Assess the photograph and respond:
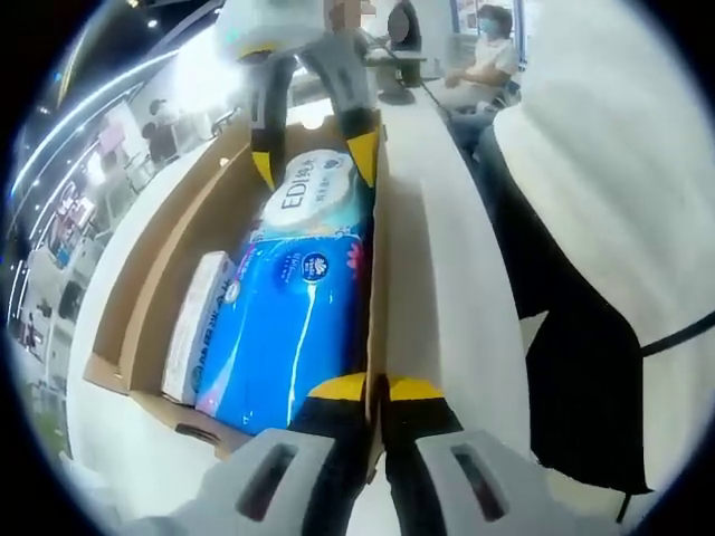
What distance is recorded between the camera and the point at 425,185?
258 mm

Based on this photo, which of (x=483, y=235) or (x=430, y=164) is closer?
(x=483, y=235)

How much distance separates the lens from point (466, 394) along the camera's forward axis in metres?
0.139

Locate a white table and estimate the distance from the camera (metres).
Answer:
(447, 280), 0.189 metres

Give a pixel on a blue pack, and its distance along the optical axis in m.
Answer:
[293, 324], 0.121 m

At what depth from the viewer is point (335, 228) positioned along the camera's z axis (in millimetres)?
164

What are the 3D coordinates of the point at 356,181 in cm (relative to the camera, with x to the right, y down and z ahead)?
(-1.1, -7.5, 18.6)

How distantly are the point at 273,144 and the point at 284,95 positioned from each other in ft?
0.153

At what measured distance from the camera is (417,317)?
0.578 feet

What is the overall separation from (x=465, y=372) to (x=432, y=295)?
66 millimetres

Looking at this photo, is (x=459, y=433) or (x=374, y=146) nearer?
(x=459, y=433)

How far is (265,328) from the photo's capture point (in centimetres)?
12.1

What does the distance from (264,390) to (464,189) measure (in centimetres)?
26.9

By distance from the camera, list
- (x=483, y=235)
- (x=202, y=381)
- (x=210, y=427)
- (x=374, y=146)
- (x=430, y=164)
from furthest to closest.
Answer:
(x=430, y=164) → (x=483, y=235) → (x=374, y=146) → (x=202, y=381) → (x=210, y=427)

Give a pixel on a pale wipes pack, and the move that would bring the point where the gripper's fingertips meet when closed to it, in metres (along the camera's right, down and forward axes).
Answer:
[316,192], offset (-0.040, -0.114, 0.053)

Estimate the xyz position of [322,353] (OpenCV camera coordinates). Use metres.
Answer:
(-0.024, 0.041, 0.113)

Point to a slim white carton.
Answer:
[197, 324]

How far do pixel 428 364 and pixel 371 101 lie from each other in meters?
0.194

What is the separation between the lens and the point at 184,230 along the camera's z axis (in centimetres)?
14.1

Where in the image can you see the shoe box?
(378, 257)

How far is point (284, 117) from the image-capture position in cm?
16.7

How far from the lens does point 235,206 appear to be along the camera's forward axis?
0.200 m
